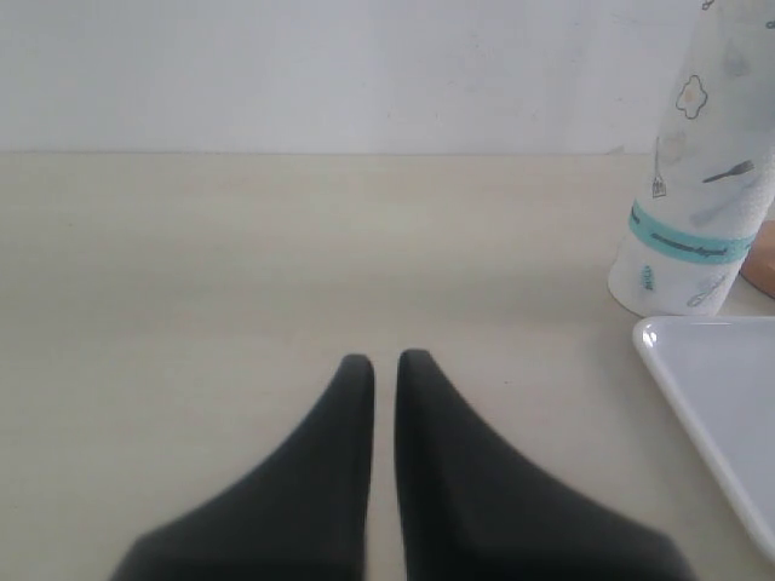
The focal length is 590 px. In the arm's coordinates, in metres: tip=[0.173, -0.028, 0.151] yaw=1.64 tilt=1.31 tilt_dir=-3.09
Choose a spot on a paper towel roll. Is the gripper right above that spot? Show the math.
Paper towel roll: pixel (696, 182)
Where the gripper would land: below the image
Gap right in the image ≈ 0.198 m
Gap up in the image ≈ 0.256 m
Image right, in the arm's axes = (cos(yaw), sin(yaw)) = (cos(1.64), sin(1.64)) = (-0.069, 0.998)
Image up, in the arm's axes = (-sin(yaw), cos(yaw)) = (-0.998, -0.069)
Move = gap right · image right + gap up · image up = 0.198 · (-0.069, 0.998) + 0.256 · (-0.998, -0.069) = (-0.269, 0.180) m
Target = tip + move = (0.173, -0.028) + (-0.269, 0.180) = (-0.096, 0.152) m
Distance to move = √((-0.269)² + 0.180²) = 0.324 m
Lined up (within 0.02 m)? 0.324 ≥ 0.02, so no
